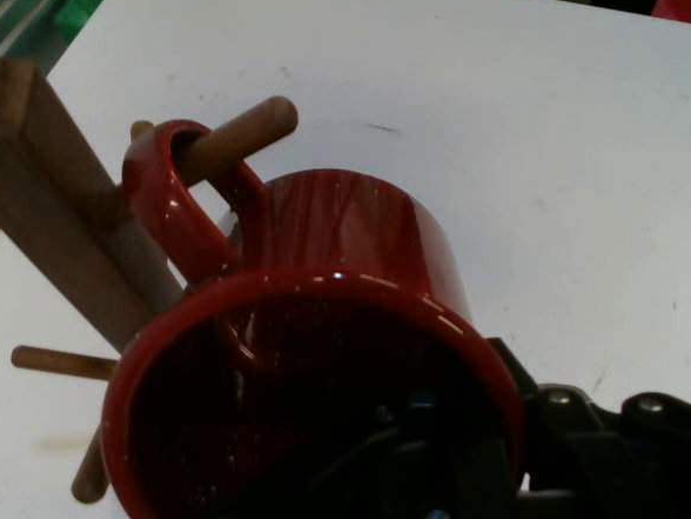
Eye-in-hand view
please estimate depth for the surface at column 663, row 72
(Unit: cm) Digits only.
55.1
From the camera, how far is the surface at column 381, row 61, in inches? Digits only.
23.1
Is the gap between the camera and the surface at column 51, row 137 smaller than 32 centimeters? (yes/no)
yes
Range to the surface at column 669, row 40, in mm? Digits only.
567
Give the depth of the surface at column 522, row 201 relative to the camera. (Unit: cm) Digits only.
50.5
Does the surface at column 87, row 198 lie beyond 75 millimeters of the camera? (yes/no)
yes
